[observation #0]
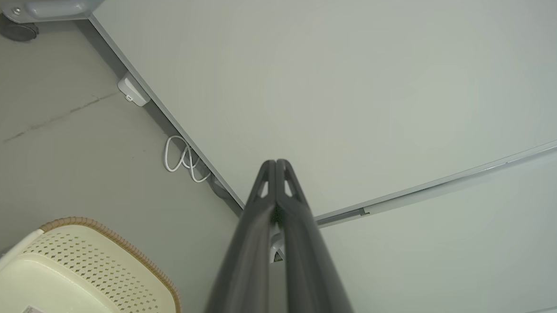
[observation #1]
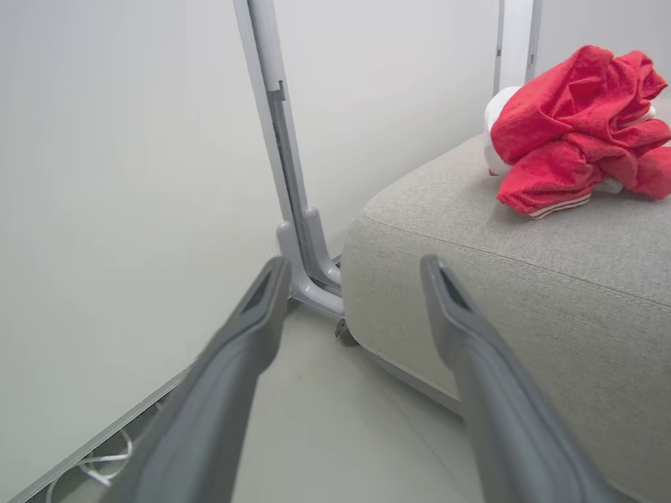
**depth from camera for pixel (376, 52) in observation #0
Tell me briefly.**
Depth: 58.6 centimetres.

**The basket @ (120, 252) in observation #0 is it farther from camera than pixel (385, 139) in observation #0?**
No.

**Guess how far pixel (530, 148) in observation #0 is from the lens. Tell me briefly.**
Approximately 68.3 centimetres.

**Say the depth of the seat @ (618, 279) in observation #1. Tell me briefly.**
The camera is 27.8 centimetres from the seat @ (618, 279) in observation #1.

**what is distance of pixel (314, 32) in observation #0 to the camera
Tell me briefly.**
I'd estimate 57.2 centimetres.

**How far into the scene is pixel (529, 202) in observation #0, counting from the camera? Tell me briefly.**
That's 78.7 centimetres.

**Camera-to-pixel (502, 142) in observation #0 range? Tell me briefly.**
68.2 centimetres from the camera.

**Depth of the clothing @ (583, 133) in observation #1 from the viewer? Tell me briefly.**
Roughly 30.8 centimetres.

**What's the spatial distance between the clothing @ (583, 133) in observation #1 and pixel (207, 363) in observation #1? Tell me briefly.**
~38.4 centimetres

